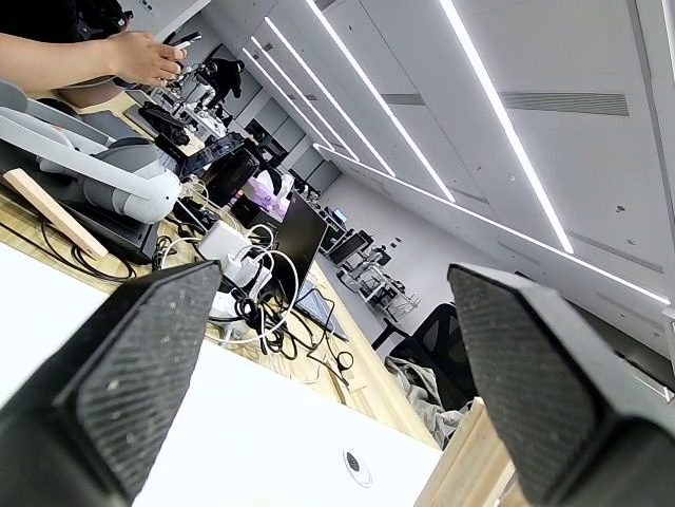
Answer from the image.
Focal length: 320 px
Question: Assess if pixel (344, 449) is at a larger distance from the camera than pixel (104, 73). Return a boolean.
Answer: False

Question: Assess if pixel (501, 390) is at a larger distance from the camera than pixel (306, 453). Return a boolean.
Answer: False

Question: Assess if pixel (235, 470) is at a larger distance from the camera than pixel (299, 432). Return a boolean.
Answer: False

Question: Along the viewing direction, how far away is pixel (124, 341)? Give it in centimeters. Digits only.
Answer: 5.8

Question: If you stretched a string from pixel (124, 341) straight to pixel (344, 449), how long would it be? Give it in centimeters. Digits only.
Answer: 49.7

